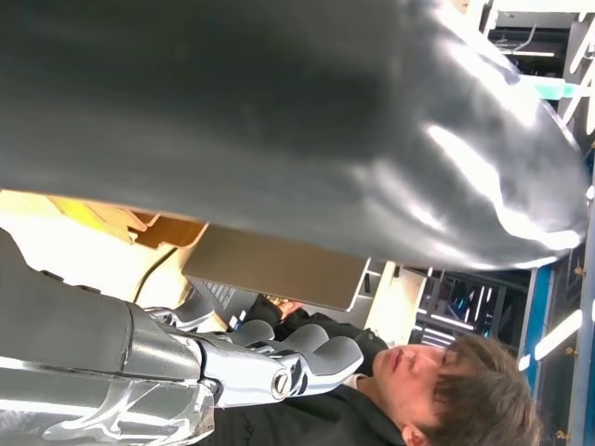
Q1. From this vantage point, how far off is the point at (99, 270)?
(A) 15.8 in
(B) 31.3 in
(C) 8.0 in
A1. (A) 15.8 in

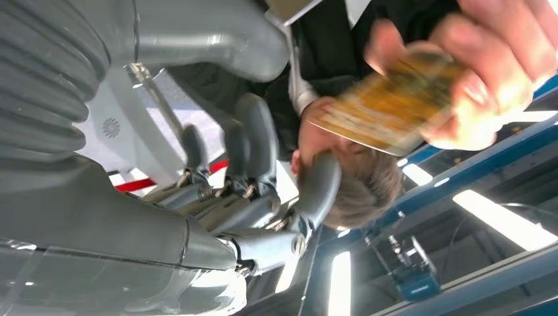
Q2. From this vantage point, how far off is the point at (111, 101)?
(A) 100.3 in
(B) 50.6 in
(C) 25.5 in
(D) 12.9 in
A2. (B) 50.6 in

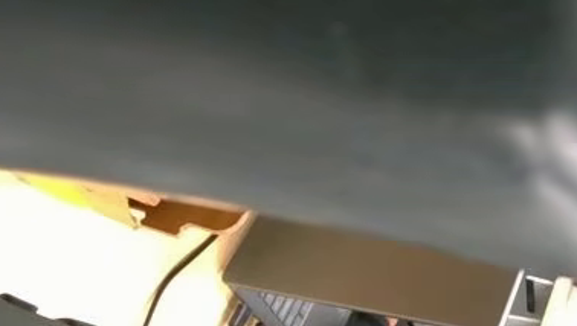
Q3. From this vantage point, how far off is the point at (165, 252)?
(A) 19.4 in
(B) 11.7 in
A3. (A) 19.4 in

